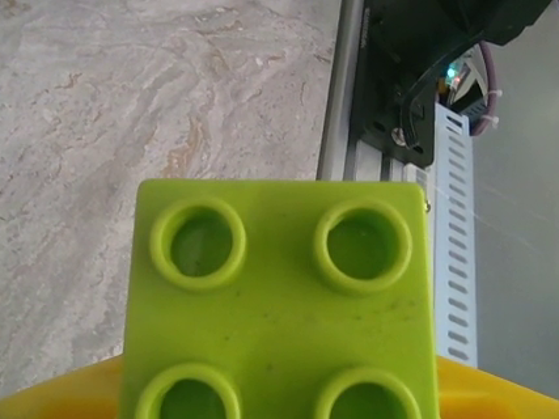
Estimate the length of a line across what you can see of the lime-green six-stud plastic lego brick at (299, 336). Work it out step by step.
Real span ≈ 3.0 cm
Endpoints: (125, 336), (432, 336)
Apparent span = 432 - 125 = 307 px
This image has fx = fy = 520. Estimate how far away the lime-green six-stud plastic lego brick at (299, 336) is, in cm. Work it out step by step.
Depth = focal length * real span / apparent span = 520 * 3.0 / 307 = 5.1 cm
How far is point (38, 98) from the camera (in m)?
0.243
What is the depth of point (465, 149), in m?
0.408
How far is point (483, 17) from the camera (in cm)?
31.1
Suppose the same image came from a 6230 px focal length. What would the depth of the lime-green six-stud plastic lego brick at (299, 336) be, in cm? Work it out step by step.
Depth = focal length * real span / apparent span = 6230 * 3.0 / 307 = 60.9 cm
